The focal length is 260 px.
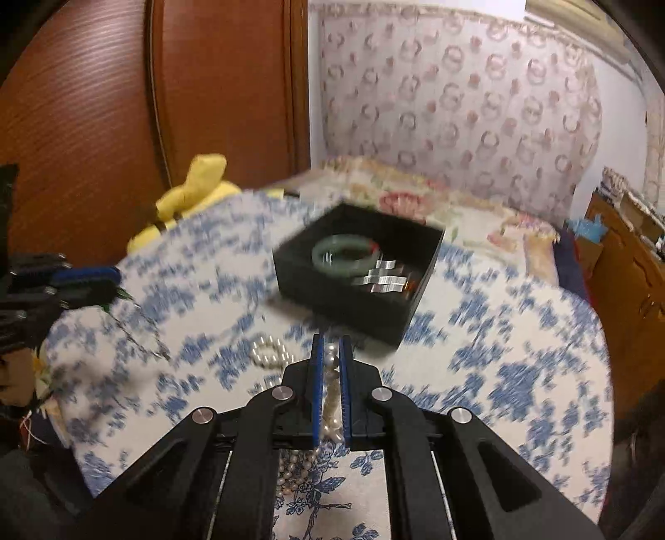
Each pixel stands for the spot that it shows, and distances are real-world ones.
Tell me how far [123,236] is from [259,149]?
72.6 centimetres

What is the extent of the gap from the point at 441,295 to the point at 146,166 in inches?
37.38

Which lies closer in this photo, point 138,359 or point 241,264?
point 138,359

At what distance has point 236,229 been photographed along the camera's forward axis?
1.202 ft

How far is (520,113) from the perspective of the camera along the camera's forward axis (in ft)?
3.74

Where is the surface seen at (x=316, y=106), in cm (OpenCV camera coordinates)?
(-13.1, -153.4, 189.1)

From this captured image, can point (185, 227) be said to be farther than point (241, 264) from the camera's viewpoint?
Yes

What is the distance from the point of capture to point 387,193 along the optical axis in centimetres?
113.9

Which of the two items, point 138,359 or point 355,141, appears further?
point 355,141

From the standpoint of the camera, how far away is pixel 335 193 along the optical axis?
1.07 metres

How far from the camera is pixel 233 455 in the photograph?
0.05 meters

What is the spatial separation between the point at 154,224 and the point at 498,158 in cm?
208.7

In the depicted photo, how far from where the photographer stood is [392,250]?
294 mm

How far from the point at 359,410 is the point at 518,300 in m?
0.28

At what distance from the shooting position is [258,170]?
3.652ft

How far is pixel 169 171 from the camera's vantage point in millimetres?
711

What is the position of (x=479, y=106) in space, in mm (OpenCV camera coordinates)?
(1073, -1259, 1295)

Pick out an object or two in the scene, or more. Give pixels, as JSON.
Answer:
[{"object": "green jade bangle", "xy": [347, 255]}, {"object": "wooden wardrobe", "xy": [124, 104]}, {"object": "pearl necklace", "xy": [330, 386]}]
